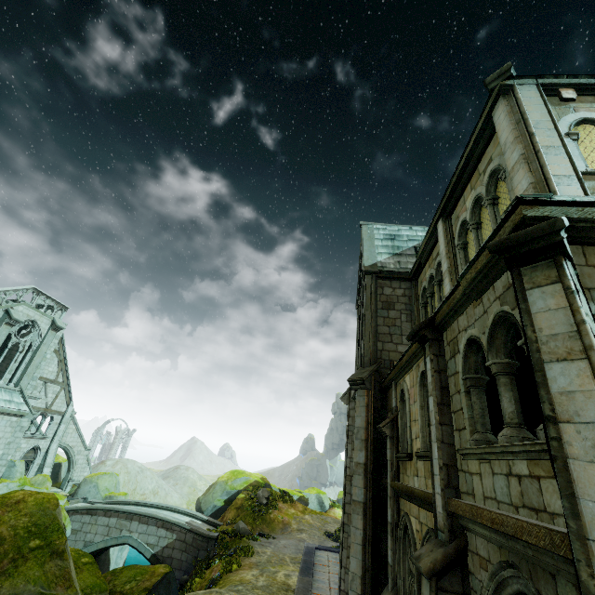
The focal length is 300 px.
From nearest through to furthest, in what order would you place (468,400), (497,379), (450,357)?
(497,379) → (468,400) → (450,357)

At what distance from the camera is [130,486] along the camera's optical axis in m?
53.6

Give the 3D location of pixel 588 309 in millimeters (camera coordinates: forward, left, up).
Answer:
(3205, -3130, -125)

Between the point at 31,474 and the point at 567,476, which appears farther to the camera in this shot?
the point at 31,474

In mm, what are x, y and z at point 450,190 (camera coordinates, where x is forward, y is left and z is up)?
(10008, -5145, 3612)

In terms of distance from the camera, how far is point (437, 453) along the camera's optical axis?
562 cm

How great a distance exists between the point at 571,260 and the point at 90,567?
16.3 metres

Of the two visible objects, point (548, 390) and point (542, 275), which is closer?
point (548, 390)

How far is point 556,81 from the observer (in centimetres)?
705

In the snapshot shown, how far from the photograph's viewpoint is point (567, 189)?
548cm

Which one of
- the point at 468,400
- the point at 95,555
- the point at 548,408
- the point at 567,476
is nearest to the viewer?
the point at 567,476

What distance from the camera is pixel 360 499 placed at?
10602 millimetres

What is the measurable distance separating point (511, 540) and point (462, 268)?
746cm

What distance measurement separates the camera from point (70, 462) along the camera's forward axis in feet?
96.6

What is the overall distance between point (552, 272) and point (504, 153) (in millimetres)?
5106

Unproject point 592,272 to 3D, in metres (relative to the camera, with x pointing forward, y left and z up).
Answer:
(3.61, -3.58, 0.30)

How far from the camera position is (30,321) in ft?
69.5

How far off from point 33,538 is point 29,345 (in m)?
17.8

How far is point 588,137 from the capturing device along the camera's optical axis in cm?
683

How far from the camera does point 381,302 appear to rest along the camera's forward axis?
48.1 ft

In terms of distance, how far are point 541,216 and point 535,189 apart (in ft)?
9.32

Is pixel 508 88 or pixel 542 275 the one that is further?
pixel 508 88

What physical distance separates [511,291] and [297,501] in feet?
112
